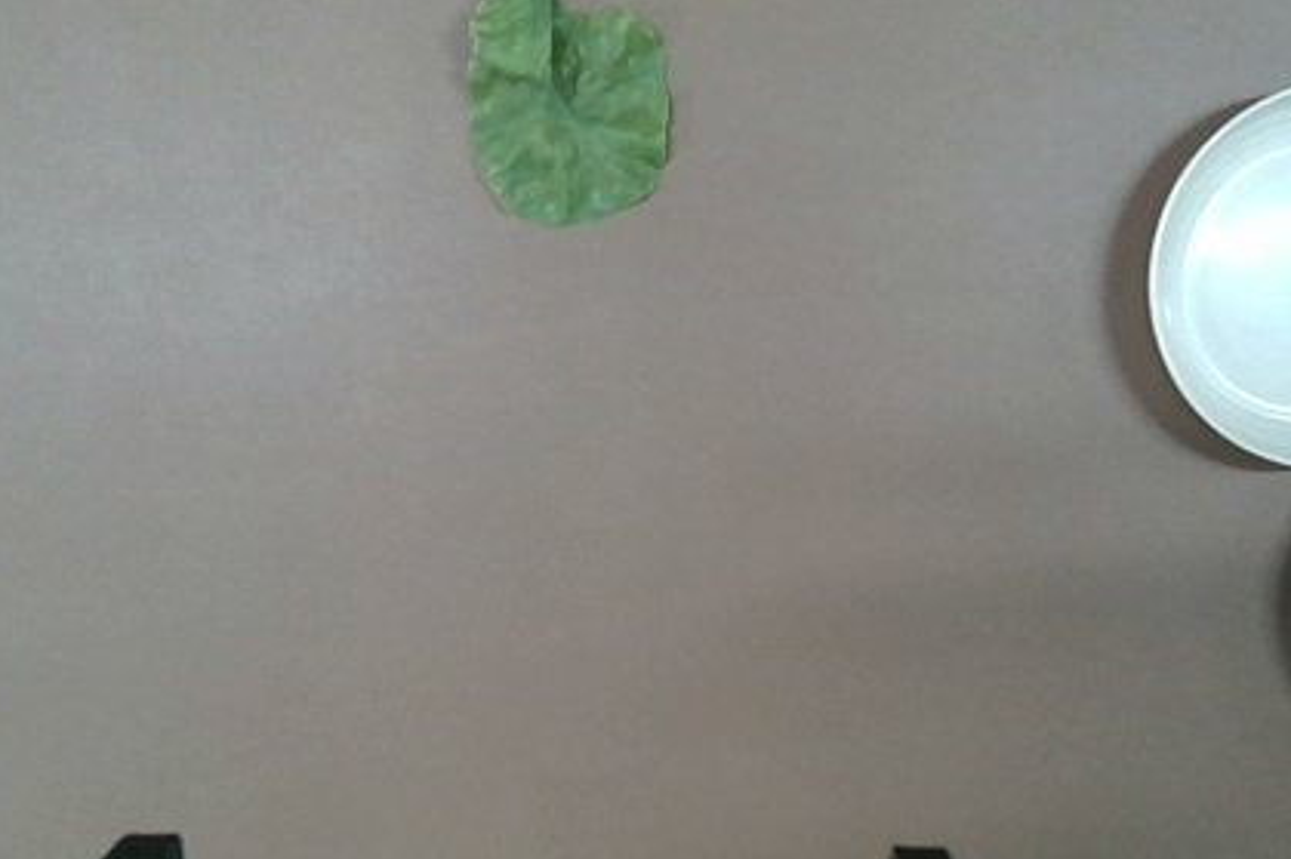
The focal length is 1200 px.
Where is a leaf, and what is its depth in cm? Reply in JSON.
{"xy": [565, 84], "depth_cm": 61.4}
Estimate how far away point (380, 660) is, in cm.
64.7
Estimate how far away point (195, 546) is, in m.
0.64
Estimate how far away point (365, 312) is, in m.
0.63
